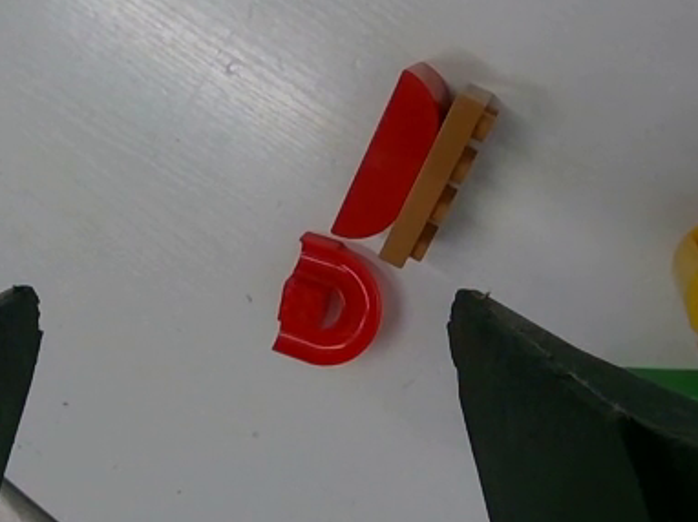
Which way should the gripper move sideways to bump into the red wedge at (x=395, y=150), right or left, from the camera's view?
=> Right.
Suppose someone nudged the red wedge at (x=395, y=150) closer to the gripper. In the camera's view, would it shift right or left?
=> Left.
